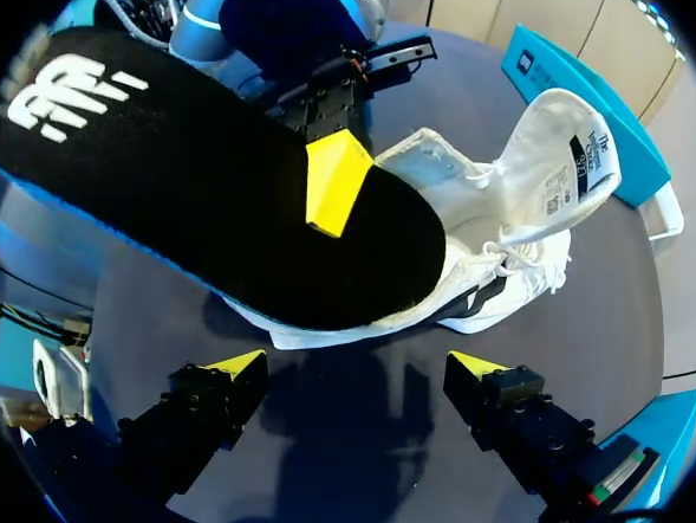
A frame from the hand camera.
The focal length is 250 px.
1. What is the direct line distance between pixel 487,379 and the black insole near 200,175? Give it in mm.
108mm
2. What's the camera's distance to the black insole near 200,175? Give it in mm.
57mm
3. Let me know how far beyond pixel 310,350 pixel 533,88 sits along the viewing direction. Give it in mm.
98mm
4. Which one is deeper in the image, pixel 275,180 or pixel 205,142?
pixel 275,180
